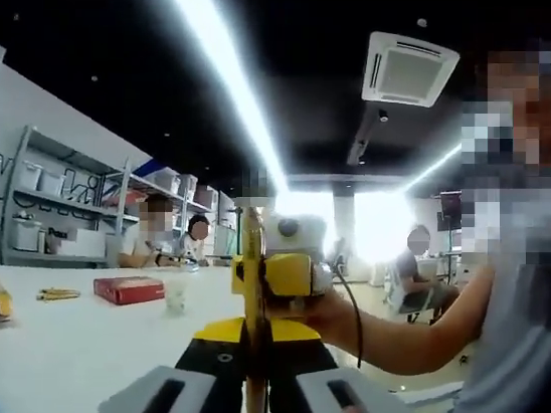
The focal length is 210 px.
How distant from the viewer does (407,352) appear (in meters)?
0.20

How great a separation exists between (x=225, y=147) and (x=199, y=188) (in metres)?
1.31

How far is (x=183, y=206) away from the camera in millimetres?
3616

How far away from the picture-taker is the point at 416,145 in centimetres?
318.9

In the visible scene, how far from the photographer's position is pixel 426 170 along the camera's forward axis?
3712mm

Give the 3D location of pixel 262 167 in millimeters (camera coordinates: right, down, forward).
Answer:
(-279, -884, 4731)

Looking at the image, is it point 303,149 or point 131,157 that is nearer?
point 131,157

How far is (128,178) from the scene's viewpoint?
2.25 meters

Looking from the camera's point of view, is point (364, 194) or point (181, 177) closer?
point (181, 177)

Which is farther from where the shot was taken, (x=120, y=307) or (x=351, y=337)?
(x=120, y=307)

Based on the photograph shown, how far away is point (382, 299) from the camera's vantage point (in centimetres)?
306.1

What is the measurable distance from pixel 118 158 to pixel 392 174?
18.393 feet

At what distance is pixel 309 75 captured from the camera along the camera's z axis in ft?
7.11

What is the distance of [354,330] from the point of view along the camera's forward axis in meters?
0.22

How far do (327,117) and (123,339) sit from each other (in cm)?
332.9

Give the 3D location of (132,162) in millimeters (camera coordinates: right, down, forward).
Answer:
(-2429, -805, 2986)

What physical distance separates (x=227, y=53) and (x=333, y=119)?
6.284 feet

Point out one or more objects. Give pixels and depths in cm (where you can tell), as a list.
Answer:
- white table (57, 349)
- yellow pouch (253, 308): 9.6 cm
- red box (129, 289): 46.4 cm
- small cup (176, 293): 47.1 cm
